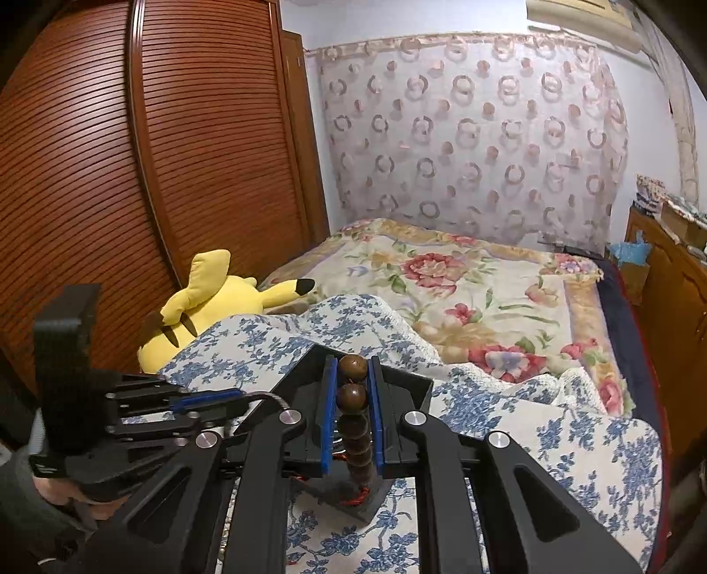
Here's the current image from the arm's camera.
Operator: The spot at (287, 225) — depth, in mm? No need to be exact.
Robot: Around 1229 mm
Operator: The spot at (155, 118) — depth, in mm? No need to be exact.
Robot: Around 541 mm
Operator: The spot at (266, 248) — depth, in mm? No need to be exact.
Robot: Around 1140 mm
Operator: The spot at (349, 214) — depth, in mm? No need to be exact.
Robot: Around 2299 mm
